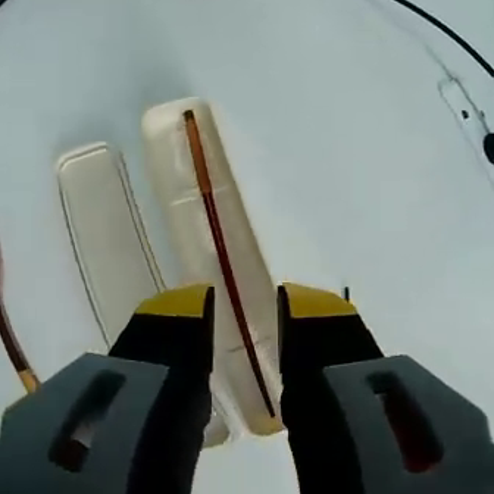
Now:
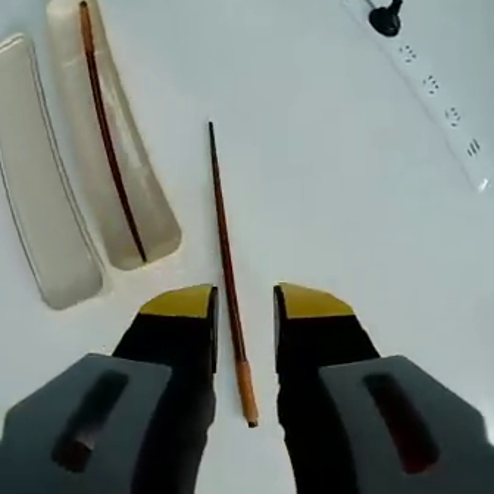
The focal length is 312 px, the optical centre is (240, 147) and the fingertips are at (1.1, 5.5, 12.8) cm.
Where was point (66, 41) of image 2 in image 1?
[173, 169]
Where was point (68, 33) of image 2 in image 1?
[173, 155]
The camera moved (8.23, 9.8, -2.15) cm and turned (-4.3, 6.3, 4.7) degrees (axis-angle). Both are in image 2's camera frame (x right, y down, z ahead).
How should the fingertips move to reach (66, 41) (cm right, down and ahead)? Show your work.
Same point in image 1: (173, 169)
Lens distortion: too large to triangulate
Depth by eye ≈ 23.1 cm
Right of the camera ≈ -15.2 cm
Down from the camera ≈ -9.2 cm
From the fingertips = (right, down, depth) − fingertips = (-15.2, -9.2, 23.1) − (1.1, 5.5, 12.8) = (-16.3, -14.7, 10.3) cm
Would closing now pinch that exact spot? no
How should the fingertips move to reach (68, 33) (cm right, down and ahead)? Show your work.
Same point in image 1: (173, 155)
Lens distortion: too large to triangulate
Depth by eye ≈ 23.3 cm
Right of the camera ≈ -15.3 cm
Down from the camera ≈ -10.1 cm
From the fingertips = (right, down, depth) − fingertips = (-15.3, -10.1, 23.3) − (1.1, 5.5, 12.8) = (-16.4, -15.6, 10.5) cm
Would closing now pinch that exact spot? no
